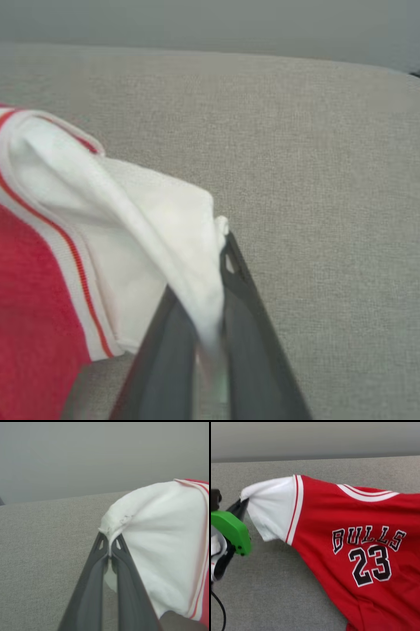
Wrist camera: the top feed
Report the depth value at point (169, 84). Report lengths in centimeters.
about 30 cm

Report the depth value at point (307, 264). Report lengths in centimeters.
about 23 cm

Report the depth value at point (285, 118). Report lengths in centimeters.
about 29 cm

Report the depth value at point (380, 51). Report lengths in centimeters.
about 49 cm

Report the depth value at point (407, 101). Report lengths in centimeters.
about 33 cm

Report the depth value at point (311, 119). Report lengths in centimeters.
about 29 cm

